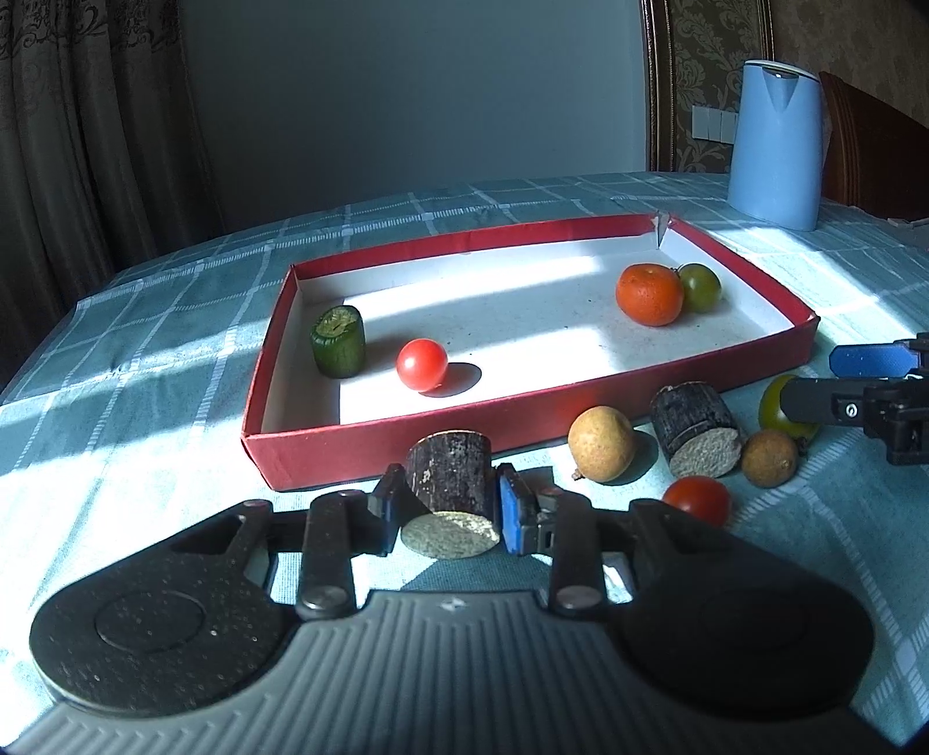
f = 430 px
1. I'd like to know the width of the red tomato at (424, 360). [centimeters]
2.5 cm or so.
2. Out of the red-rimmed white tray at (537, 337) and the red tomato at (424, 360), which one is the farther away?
Farther: the red-rimmed white tray
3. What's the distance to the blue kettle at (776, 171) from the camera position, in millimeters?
It's roughly 415 mm from the lens.
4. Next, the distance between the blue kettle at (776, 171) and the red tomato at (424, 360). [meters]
Around 0.557 m, point to point.
